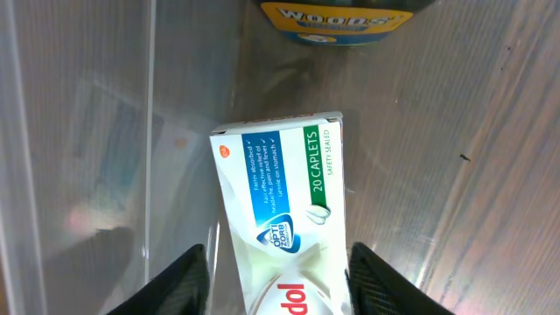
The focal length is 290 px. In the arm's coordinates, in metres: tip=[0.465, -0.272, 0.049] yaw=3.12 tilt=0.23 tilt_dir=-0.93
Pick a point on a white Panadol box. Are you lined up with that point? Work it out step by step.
White Panadol box: at (278, 153)
Spot straight below the gripper: (284, 228)
Offset right in the image ≈ -0.003 m
Offset up in the image ≈ 0.031 m
Image right, in the arm's axes = (cos(yaw), sin(yaw)) = (cos(3.12), sin(3.12)) = (-1.000, 0.022)
Image up, in the arm's axes = (-sin(yaw), cos(yaw)) = (-0.022, -1.000)
Move = offset right * image right + offset up * image up = -0.003 * (-1.000, 0.022) + 0.031 * (-0.022, -1.000) = (0.002, -0.031) m
Target = tip + move = (0.465, -0.272) + (0.002, -0.031) = (0.467, -0.303) m
Distance to move = sqrt(0.002^2 + (-0.031)^2) = 0.031 m
Lined up (within 0.02 m)? 0.031 >= 0.02, so no
